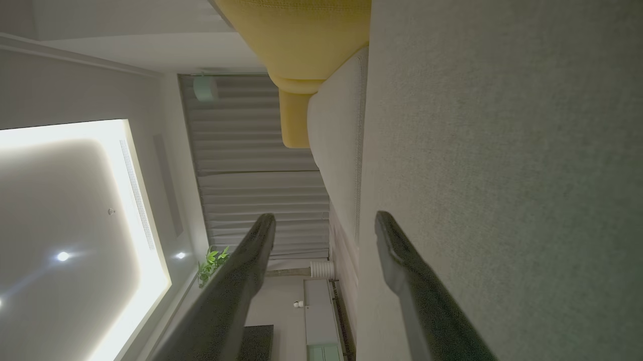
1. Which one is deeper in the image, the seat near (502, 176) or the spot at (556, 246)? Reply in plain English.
As for the spot at (556, 246) and the seat near (502, 176), the farther away is the seat near (502, 176).
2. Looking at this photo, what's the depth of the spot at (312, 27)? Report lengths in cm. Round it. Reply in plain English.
The depth of the spot at (312, 27) is 54 centimetres.
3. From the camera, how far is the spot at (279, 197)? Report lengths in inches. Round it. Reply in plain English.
In this image, the depth of the spot at (279, 197) is roughly 163 inches.
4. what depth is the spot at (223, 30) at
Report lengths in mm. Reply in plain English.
Looking through the camera, the spot at (223, 30) is about 1588 millimetres away.
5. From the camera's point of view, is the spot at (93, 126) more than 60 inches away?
Yes
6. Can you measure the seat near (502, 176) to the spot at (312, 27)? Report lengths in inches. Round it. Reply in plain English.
Straight-line distance, the seat near (502, 176) to the spot at (312, 27): 22 inches.
